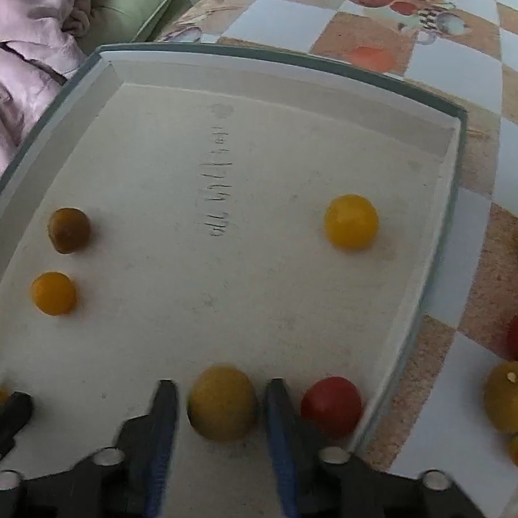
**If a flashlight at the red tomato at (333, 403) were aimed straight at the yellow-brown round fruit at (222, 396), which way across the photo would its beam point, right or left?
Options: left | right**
left

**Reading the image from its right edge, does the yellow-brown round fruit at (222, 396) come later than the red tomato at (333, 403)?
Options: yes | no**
yes

